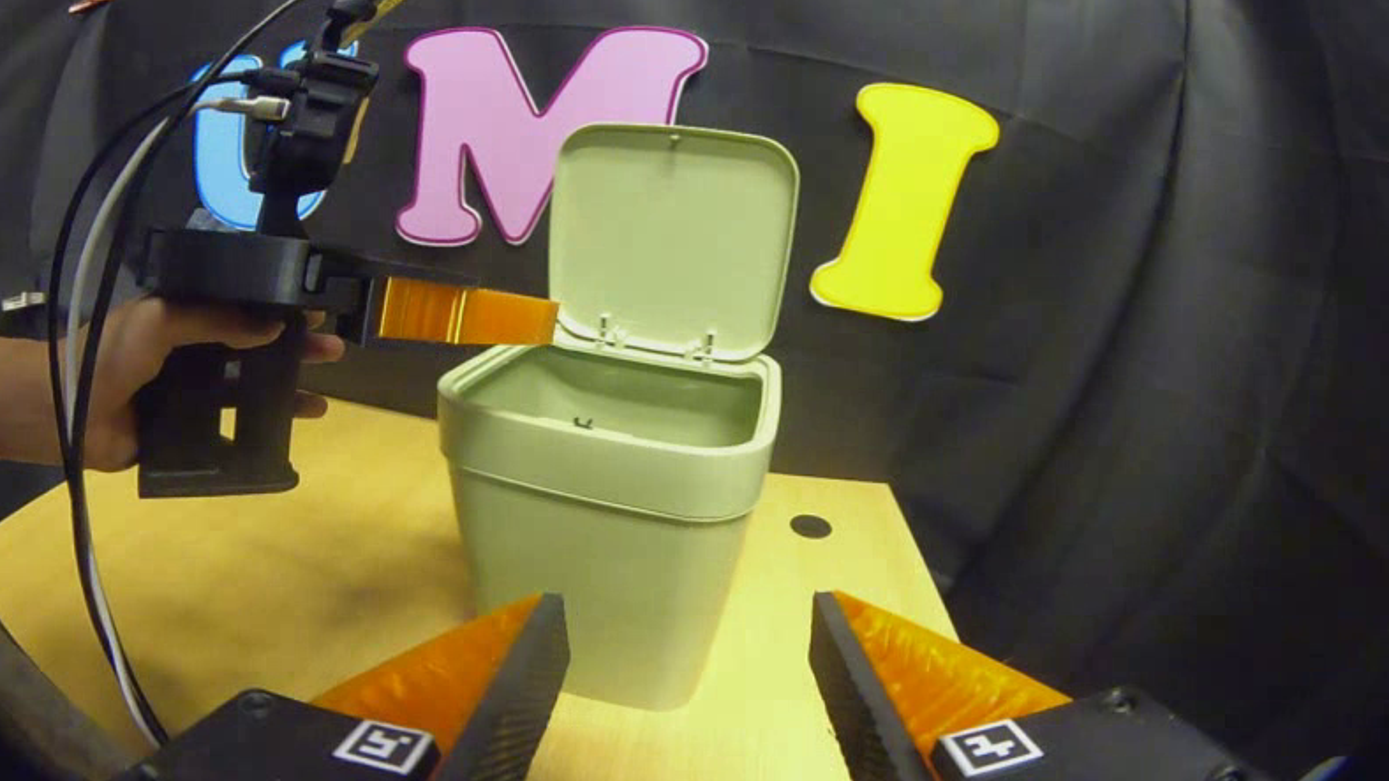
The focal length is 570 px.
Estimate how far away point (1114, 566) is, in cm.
56.8
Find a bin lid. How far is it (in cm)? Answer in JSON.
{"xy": [677, 194], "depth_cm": 41.6}
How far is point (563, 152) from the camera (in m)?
0.41
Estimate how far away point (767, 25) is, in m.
0.48
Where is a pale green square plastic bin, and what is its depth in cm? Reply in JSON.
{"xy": [638, 503], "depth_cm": 27.3}
